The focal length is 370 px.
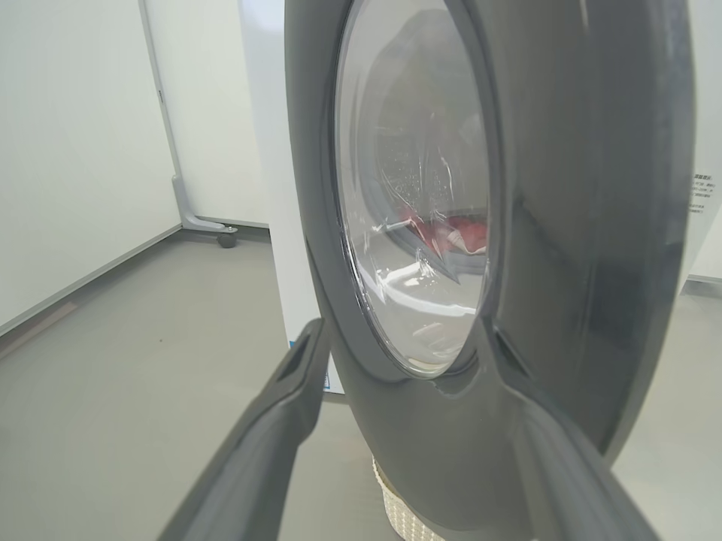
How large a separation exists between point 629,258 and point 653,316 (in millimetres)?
17

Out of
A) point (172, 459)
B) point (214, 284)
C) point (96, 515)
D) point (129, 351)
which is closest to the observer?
point (96, 515)

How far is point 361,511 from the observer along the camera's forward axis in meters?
0.504

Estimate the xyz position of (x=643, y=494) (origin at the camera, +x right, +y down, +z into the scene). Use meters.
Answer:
(0.431, 0.343, 0.495)

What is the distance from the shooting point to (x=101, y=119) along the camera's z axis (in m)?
0.956

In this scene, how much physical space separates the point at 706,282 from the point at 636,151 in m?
1.317

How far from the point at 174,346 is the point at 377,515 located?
57.3cm

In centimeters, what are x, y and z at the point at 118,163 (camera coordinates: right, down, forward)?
(-62.9, -27.9, 102.2)

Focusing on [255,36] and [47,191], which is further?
[47,191]

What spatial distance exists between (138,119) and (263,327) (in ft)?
2.202

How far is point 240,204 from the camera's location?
120.8 cm

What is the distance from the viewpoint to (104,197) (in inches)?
39.45

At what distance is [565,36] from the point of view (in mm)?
86

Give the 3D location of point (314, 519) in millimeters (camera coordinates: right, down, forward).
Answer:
(-64, 346, 497)

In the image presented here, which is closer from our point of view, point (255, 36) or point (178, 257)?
point (255, 36)

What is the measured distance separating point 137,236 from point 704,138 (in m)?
1.267

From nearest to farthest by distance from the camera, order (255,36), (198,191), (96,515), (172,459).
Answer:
(255,36) < (96,515) < (172,459) < (198,191)

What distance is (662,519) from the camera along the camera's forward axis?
0.460 meters

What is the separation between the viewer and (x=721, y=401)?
25.54 inches

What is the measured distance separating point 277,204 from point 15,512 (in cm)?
56.2

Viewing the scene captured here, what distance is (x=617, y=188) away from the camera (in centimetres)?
8.6

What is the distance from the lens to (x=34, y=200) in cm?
83.7
